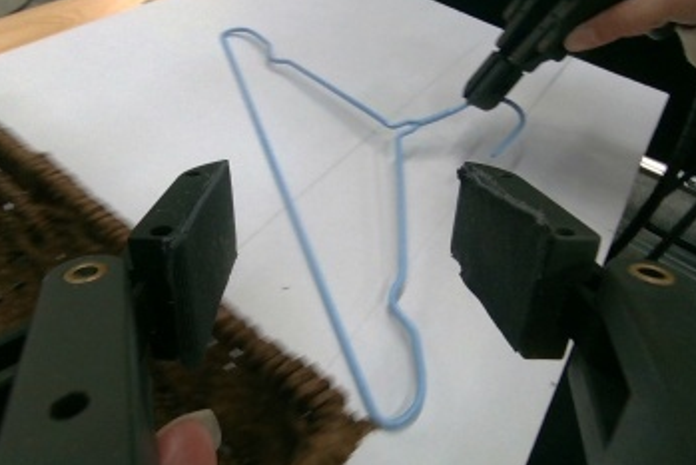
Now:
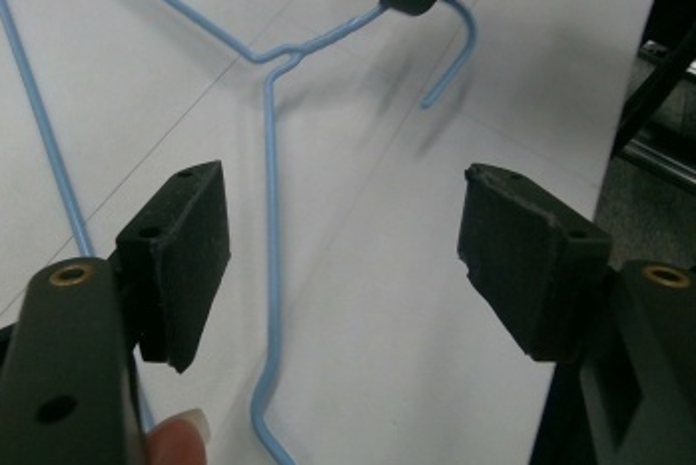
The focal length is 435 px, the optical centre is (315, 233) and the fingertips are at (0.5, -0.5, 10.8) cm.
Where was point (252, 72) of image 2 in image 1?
[385, 136]
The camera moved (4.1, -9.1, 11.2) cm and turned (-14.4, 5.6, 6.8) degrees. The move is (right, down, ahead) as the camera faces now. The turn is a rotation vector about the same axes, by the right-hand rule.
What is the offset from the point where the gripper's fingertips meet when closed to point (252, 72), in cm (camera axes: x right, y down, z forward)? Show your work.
In image 1: (385, 136)
Lens distortion: small
Without the rotation = (385, 136) rotated by (14.4, -5.6, -6.8) degrees = (327, 8)
Parallax in x = 327 − 252 = 75 px
Pixels from centre = 327 − 315 = 12 px
Depth = (focal length × move right − pixels from centre × move ahead) / parallax = (435 × 4.1 − 12 × 11.2) / 75 = (1783.5 − 134.4) / 75 = 1649.1 / 75 = 22.0 cm
Right of the camera = (x − centre x) × depth / focal length = (252 − 315) × 22.0 / 435 = -3.2 cm
Down from the camera = (y − centre y) × depth / focal length = (72 − 233) × 22.0 / 435 = -8.1 cm
From the fingertips = (right, down, depth) − fingertips = (-3.2, -8.1, 22.0) − (0.5, -0.5, 10.8) = (-3.7, -7.6, 11.2) cm
Is that point where the fingertips would close? no
